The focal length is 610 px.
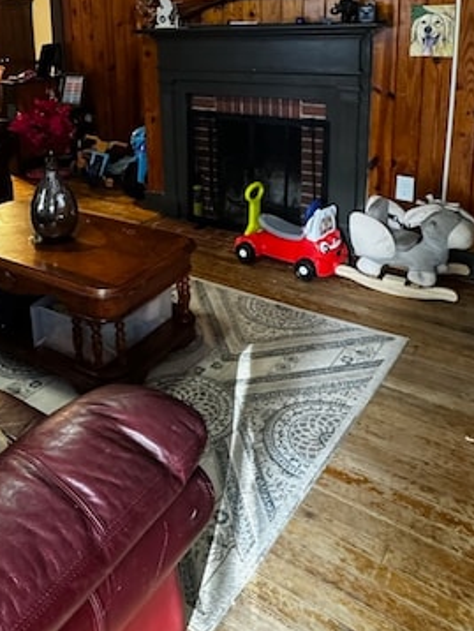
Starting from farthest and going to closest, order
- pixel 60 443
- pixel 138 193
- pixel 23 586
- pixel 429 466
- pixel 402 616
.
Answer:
1. pixel 138 193
2. pixel 429 466
3. pixel 402 616
4. pixel 60 443
5. pixel 23 586

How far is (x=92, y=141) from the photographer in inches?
191

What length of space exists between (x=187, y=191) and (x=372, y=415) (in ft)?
6.92

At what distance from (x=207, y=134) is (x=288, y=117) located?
57cm

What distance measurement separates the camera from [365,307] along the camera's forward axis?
2.99 m

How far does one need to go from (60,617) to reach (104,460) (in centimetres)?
21

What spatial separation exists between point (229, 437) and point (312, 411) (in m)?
0.32

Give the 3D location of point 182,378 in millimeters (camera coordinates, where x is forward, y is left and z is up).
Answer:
(2424, 221, -199)

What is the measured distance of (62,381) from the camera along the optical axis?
2.38 m

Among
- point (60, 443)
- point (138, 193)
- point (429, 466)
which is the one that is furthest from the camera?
point (138, 193)

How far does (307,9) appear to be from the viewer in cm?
317

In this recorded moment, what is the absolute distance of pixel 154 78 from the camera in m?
3.87

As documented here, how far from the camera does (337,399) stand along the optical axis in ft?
7.82

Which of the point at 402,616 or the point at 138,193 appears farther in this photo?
the point at 138,193

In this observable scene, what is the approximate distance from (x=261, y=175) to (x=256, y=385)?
5.60ft

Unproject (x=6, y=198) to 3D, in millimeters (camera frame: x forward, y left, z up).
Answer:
(3842, 1530, 767)

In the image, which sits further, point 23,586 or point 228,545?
point 228,545

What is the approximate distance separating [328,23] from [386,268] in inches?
50.6

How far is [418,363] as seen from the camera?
8.54ft

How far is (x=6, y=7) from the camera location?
20.2 ft

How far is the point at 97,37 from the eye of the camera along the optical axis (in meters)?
4.82

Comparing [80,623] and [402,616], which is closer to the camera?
[80,623]

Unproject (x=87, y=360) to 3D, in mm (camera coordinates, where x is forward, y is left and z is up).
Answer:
(2255, 544, -138)
